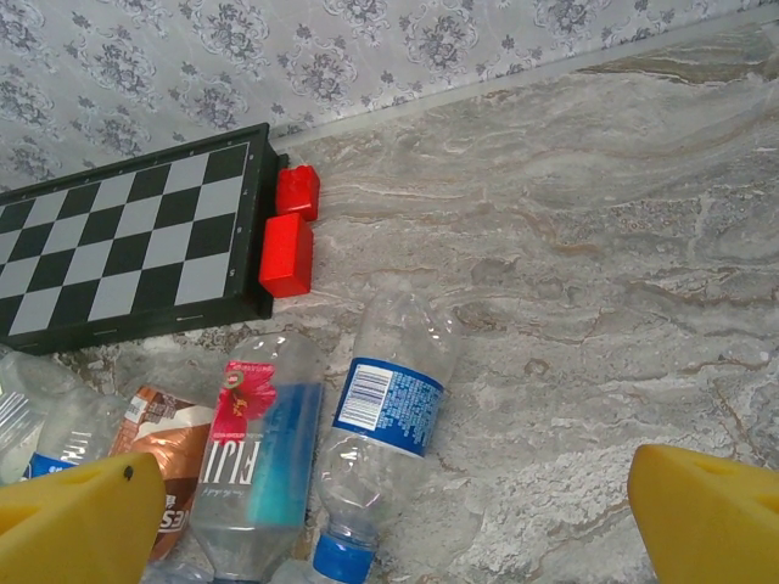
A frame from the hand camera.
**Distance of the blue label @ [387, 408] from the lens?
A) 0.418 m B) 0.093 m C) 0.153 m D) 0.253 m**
D) 0.253 m

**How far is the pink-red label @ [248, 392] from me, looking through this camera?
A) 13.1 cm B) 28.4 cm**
B) 28.4 cm

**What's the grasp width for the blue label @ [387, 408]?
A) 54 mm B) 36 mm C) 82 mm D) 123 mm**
A) 54 mm

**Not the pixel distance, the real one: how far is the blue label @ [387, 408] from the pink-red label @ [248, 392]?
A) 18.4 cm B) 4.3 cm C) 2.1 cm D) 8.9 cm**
D) 8.9 cm

